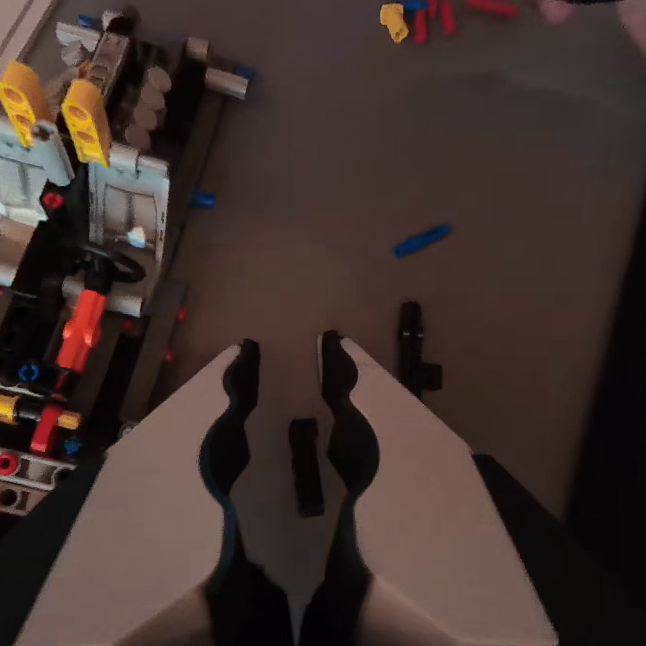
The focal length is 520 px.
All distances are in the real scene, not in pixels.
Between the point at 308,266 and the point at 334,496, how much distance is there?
0.09 m

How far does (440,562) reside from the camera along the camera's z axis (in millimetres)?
71

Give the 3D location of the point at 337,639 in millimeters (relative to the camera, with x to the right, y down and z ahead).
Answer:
(4, 100, 149)

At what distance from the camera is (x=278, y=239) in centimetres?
20.6

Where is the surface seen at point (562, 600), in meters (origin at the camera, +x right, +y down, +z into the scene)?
(0.032, 0.038, 0.066)

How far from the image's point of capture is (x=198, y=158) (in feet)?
0.67

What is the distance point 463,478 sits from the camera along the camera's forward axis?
8.9 cm

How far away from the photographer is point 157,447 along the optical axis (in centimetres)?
9.3

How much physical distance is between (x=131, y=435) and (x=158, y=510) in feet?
0.08

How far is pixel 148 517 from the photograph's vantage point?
0.251 ft

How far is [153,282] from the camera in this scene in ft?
0.56

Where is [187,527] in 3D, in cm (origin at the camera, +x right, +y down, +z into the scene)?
(-2.1, 3.2, 7.5)

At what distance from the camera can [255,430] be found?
0.17m

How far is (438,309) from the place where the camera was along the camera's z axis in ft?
0.68
